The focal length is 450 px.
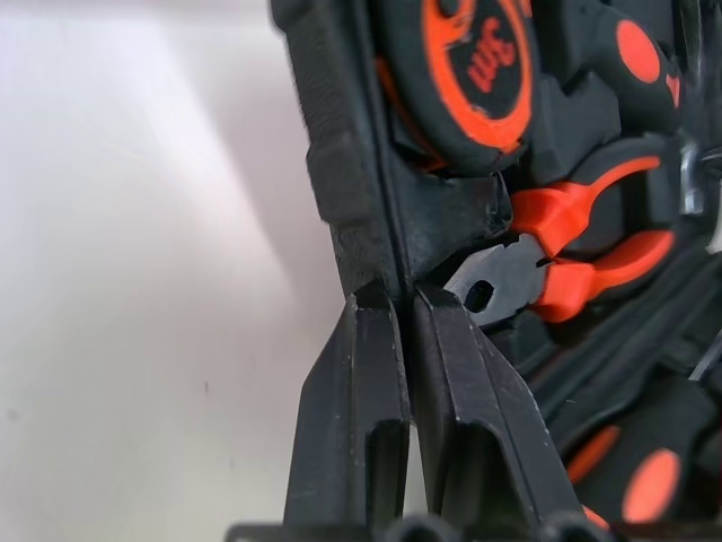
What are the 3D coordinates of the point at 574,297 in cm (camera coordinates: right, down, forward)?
(6.3, 0.7, 13.1)

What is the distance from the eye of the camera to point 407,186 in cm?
9.8

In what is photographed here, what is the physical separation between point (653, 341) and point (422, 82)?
0.398 feet

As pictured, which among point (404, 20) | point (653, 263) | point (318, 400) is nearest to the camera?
point (318, 400)

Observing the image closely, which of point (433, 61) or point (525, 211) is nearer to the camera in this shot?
point (433, 61)

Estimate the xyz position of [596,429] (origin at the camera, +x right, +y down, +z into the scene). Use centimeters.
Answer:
(6.8, 4.6, 12.9)

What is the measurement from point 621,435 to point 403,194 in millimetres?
98

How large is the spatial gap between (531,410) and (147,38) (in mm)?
196

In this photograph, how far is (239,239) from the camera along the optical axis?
0.15 m

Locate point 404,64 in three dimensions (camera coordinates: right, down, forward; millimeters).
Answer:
(8, -40, 86)

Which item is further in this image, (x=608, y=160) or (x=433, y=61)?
(x=608, y=160)

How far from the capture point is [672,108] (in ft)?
0.50

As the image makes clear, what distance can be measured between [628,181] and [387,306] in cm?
11.7

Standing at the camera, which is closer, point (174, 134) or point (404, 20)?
point (404, 20)

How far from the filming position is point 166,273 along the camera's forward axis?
13.4 cm

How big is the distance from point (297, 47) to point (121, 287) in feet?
0.27

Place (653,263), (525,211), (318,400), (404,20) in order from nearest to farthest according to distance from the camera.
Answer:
(318,400) < (404,20) < (525,211) < (653,263)

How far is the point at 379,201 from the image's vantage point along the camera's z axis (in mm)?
90

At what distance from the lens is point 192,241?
0.470 ft

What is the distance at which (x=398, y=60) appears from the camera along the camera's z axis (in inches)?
3.39

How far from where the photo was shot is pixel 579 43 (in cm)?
12.5

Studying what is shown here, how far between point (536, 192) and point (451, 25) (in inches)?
2.13

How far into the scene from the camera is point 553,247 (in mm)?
125
